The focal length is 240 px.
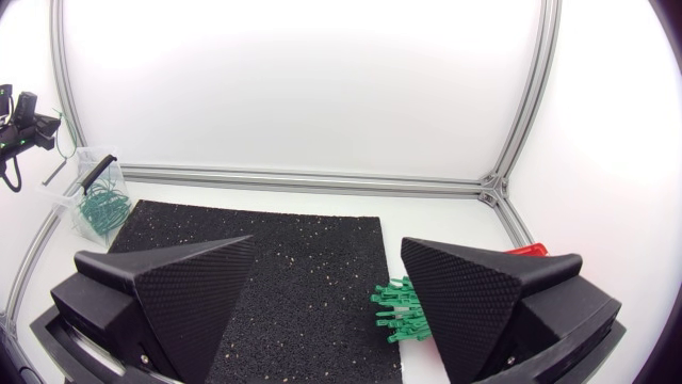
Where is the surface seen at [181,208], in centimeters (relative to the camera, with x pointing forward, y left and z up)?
(48.0, 34.3, -6.6)

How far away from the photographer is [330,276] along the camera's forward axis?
1.281ft

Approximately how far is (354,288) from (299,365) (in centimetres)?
15.8

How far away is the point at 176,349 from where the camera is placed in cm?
4.5

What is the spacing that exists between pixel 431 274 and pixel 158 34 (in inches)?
24.02

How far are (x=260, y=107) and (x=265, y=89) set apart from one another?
0.04m

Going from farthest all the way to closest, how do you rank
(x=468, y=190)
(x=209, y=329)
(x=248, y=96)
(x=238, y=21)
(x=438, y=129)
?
(x=468, y=190)
(x=438, y=129)
(x=248, y=96)
(x=238, y=21)
(x=209, y=329)

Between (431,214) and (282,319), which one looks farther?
(431,214)

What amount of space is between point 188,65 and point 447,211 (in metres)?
0.69

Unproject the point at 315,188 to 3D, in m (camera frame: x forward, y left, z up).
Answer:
(0.573, 0.035, -0.019)

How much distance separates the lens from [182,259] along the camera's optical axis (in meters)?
0.06

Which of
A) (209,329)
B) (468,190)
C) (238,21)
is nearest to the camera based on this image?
(209,329)

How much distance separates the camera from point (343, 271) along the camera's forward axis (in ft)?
1.31

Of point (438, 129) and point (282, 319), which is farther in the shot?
point (438, 129)

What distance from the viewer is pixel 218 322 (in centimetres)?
7.0

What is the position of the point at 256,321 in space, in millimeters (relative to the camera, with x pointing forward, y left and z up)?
(314, 114, -217)

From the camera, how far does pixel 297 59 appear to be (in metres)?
0.43

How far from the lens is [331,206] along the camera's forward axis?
0.55 metres

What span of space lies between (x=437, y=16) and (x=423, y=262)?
1.561 feet

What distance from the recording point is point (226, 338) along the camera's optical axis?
0.925 feet

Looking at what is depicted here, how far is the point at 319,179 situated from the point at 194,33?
1.428 feet

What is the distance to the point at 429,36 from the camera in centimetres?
38.7

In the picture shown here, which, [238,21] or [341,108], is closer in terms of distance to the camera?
[238,21]
